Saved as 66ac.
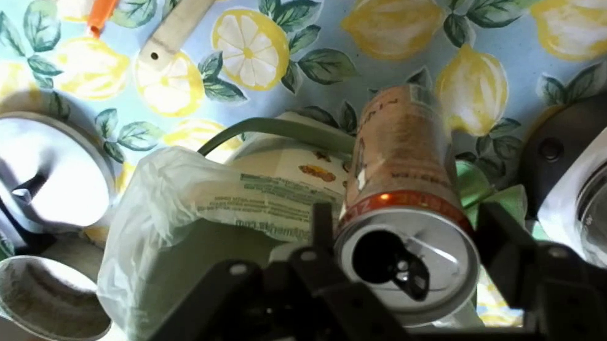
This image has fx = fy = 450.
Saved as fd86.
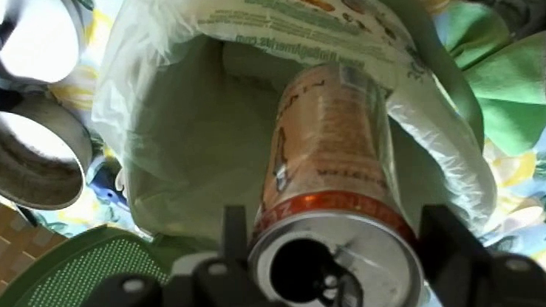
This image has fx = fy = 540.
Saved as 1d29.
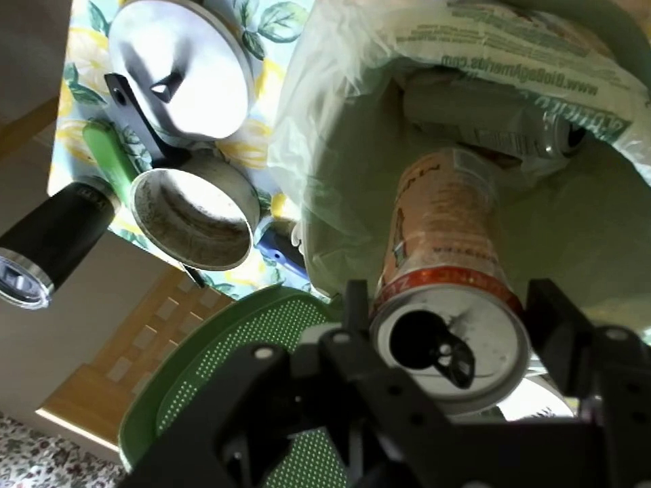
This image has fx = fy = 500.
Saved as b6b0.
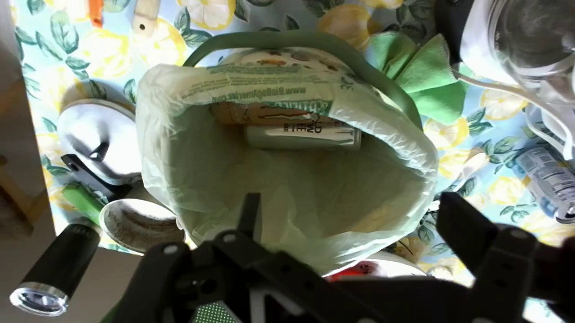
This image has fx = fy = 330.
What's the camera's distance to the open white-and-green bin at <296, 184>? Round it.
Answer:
42 centimetres
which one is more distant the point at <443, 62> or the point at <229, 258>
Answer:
the point at <443, 62>
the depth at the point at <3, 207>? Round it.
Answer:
125 centimetres
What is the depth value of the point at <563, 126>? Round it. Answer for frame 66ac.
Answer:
41 centimetres
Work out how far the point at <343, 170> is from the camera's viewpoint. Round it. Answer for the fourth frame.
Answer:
46 centimetres
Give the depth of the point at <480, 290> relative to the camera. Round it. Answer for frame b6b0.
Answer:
8 centimetres
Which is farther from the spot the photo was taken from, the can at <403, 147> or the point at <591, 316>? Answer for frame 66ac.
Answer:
the can at <403, 147>
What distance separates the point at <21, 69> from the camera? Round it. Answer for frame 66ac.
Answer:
49 centimetres
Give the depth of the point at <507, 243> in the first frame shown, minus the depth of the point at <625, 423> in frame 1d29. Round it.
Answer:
5 centimetres
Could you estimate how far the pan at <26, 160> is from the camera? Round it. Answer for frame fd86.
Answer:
74 centimetres
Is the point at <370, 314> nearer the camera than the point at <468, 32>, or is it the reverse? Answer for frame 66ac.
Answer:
the point at <370, 314>
